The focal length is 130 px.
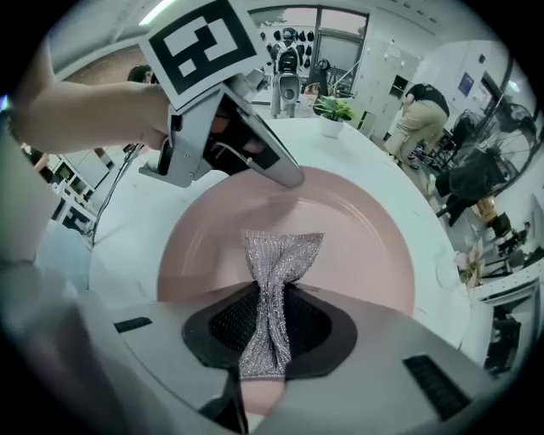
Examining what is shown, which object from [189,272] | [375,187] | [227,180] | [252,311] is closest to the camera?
[252,311]

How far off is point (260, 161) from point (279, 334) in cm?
14.4

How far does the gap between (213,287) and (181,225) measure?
69 millimetres

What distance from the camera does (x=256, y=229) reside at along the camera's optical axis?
14.4cm

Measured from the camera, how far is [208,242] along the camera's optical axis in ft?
0.412

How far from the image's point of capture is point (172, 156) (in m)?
0.092

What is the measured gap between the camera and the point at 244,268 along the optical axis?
125mm

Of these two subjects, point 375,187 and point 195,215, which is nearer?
point 195,215

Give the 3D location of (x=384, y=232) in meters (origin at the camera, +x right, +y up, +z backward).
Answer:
(0.137, -0.018, -0.127)

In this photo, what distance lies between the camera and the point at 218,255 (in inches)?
4.97

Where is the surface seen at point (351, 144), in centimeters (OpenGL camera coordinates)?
(19.7, 18.6, -26.4)

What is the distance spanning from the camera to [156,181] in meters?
0.176

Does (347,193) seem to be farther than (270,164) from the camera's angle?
Yes

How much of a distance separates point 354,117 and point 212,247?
0.354 metres

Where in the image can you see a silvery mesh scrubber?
(280, 255)

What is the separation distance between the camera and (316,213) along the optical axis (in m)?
0.158

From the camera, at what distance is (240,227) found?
0.472 ft

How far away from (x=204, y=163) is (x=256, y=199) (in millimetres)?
72
